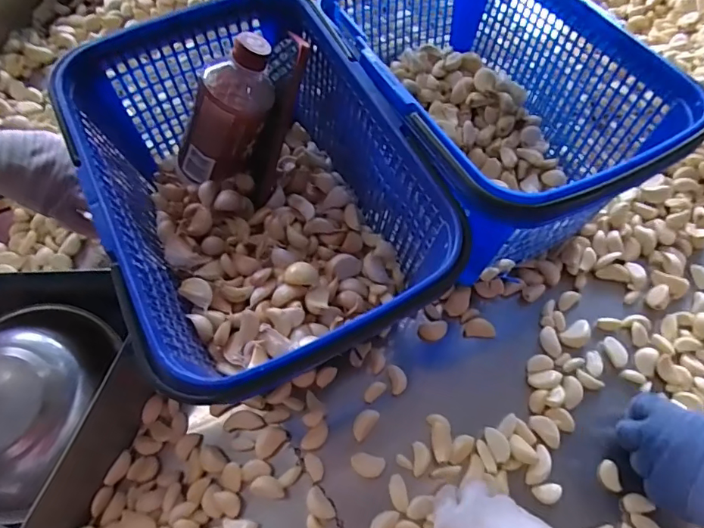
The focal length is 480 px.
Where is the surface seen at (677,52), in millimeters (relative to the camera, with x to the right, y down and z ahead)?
(410, -266, 603)

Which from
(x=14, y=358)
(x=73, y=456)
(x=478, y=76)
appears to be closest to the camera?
(x=73, y=456)

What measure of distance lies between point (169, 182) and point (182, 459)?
28.0 cm

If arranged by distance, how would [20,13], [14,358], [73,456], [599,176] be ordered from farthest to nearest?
[20,13], [14,358], [73,456], [599,176]

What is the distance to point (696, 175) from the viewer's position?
55.4 cm

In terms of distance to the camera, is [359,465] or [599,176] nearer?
[599,176]

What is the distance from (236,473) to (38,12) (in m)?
0.716

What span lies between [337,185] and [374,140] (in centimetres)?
9.7

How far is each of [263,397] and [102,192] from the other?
8.89 inches

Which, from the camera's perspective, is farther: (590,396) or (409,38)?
(409,38)

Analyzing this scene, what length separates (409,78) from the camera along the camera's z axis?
0.563 meters

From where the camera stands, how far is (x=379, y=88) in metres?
0.389

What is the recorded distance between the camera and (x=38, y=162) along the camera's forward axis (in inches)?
19.04

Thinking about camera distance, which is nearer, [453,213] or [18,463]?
[453,213]

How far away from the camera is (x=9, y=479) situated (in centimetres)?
43.2

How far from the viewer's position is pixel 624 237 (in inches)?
20.75

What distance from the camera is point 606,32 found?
1.449 feet

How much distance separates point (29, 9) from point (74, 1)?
62mm

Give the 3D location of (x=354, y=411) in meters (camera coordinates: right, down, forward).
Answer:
(0.002, 0.139, 0.451)

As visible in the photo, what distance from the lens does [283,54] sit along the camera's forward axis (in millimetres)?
490

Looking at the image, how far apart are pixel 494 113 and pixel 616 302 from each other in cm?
24.4

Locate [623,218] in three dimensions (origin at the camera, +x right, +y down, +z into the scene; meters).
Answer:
(0.303, -0.050, 0.536)

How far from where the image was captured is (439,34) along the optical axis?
58.1 centimetres
